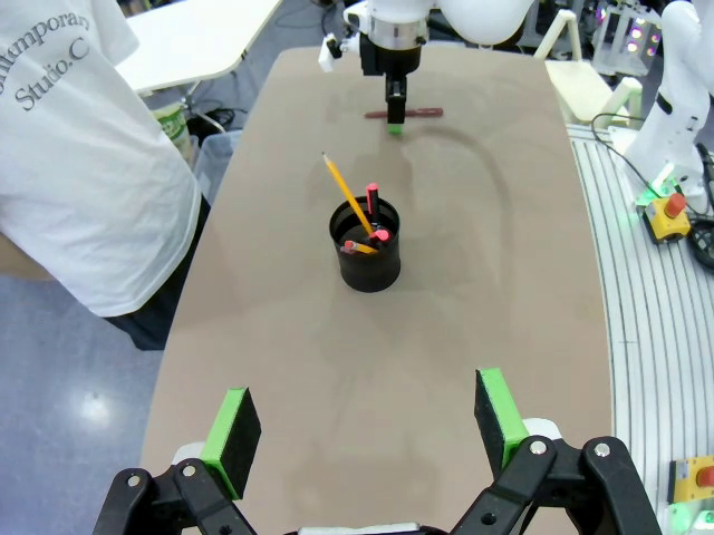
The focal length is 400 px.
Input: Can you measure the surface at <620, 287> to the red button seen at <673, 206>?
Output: Approximately 19.6 cm.
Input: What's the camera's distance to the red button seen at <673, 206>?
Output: Approximately 59.7 cm.
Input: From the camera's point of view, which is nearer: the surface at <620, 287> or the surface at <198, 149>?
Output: The surface at <620, 287>.
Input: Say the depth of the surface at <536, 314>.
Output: Approximately 49.5 cm.
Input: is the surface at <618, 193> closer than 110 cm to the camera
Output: Yep.
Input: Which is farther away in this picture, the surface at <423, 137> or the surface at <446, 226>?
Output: The surface at <423, 137>.
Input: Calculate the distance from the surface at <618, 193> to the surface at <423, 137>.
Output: Approximately 45.3 cm.
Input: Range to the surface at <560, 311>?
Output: Approximately 49.3 cm.
